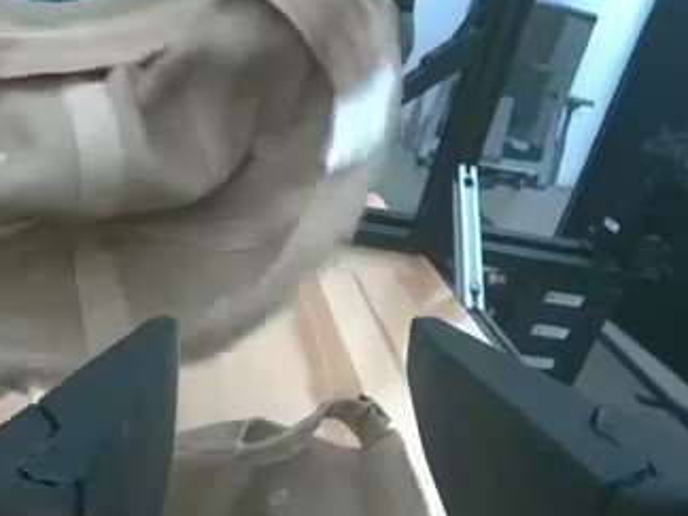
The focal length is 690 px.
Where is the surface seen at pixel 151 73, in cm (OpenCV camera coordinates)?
(-5.6, -5.4, 19.2)

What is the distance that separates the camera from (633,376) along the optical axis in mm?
2543

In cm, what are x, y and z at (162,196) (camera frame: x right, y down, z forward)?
(-5.5, -1.9, 20.3)

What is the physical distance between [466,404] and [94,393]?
0.04 m

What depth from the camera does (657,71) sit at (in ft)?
8.74

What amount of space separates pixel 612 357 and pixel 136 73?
268.1cm

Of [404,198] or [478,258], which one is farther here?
[404,198]

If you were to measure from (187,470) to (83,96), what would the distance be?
0.568 feet

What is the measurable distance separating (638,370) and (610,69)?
116.7cm

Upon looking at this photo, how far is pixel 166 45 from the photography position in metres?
0.19

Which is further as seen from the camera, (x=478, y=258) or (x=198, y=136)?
(x=478, y=258)

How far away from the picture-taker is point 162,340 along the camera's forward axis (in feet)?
0.31

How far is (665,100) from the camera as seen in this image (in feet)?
8.62

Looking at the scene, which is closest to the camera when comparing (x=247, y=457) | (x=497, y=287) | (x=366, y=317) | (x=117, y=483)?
(x=117, y=483)

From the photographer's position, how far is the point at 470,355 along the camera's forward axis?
3.67 inches

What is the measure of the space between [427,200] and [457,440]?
66.5cm

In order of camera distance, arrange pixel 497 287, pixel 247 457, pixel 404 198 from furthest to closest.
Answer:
1. pixel 404 198
2. pixel 497 287
3. pixel 247 457

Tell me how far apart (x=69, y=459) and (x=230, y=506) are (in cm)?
25.6

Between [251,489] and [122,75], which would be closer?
[122,75]

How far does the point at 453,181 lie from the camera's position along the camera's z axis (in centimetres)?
72.4

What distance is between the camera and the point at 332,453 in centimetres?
30.3

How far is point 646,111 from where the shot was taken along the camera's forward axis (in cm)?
270.8

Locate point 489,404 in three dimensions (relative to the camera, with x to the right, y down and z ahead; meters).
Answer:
(0.016, 0.017, 0.084)
